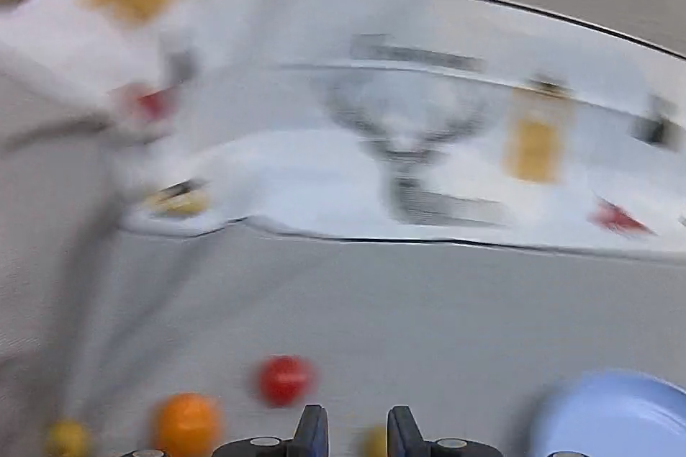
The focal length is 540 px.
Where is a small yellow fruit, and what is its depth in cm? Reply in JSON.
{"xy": [68, 439], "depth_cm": 27.6}
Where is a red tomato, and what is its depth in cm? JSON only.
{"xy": [284, 378], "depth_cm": 33.2}
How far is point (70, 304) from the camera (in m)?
0.295
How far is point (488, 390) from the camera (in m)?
0.380
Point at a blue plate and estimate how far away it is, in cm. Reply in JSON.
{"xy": [635, 423], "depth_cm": 36.9}
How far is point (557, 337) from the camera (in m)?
0.432
